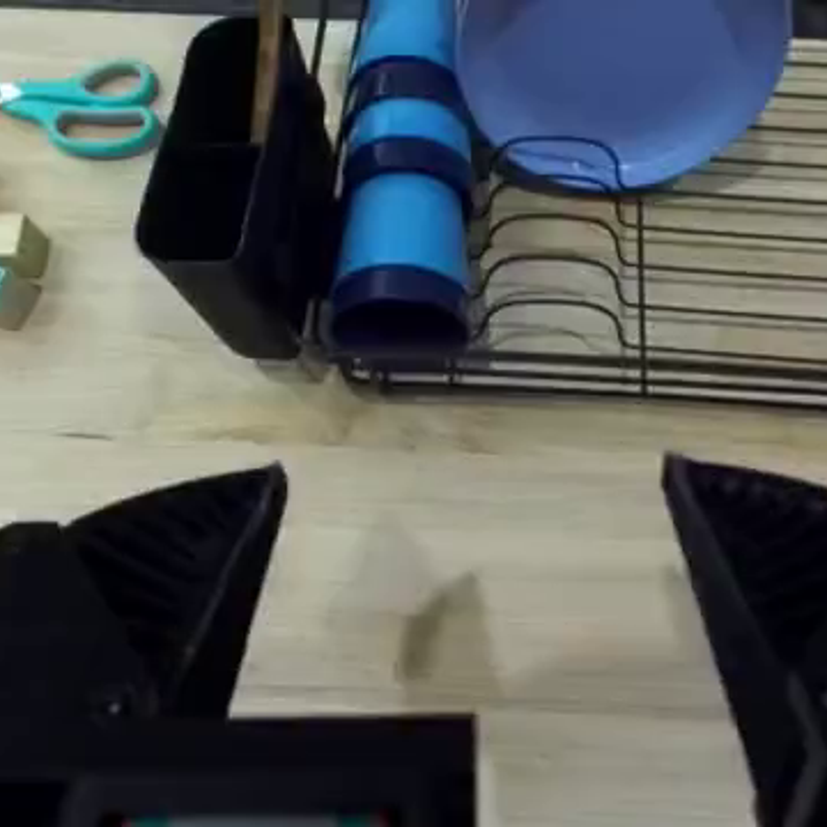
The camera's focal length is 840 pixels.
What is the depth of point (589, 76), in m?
0.482
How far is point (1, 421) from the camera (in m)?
0.491
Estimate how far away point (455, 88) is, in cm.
47.3
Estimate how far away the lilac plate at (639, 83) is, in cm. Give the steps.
Real span ~ 17.0 cm
Edges: (465, 96), (768, 96)
Span in pixels = 768 - 465 = 303 px
Distance = focal length * real span / span in pixels = 840 * 17.0 / 303 = 47.1 cm
